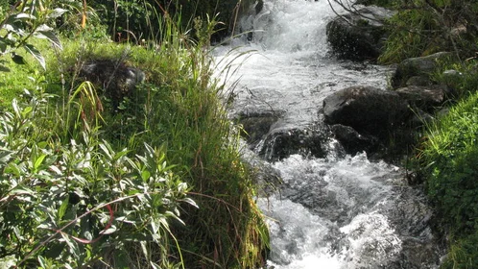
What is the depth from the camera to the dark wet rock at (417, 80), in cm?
838.3
